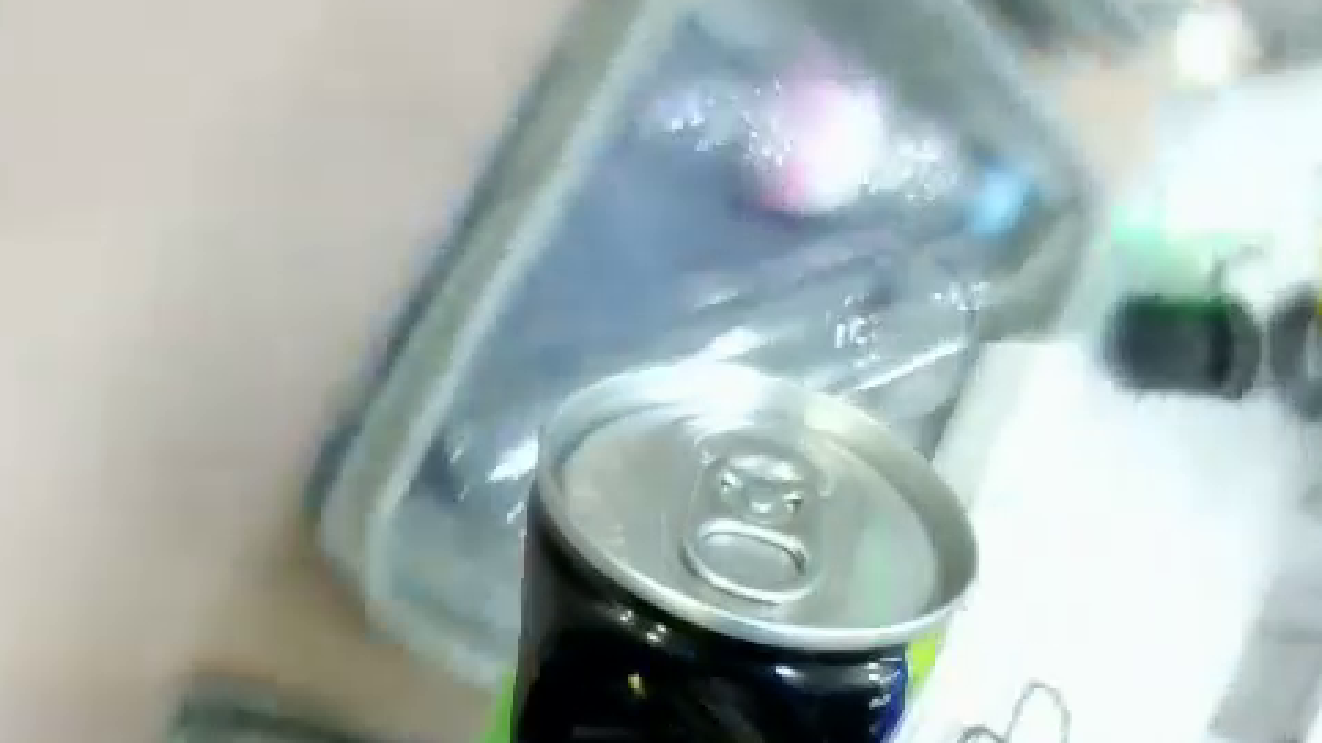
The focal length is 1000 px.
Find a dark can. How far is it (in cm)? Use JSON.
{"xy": [739, 557], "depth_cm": 10.4}
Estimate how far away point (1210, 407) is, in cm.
72.0
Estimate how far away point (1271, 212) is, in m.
0.58
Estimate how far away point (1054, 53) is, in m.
0.46
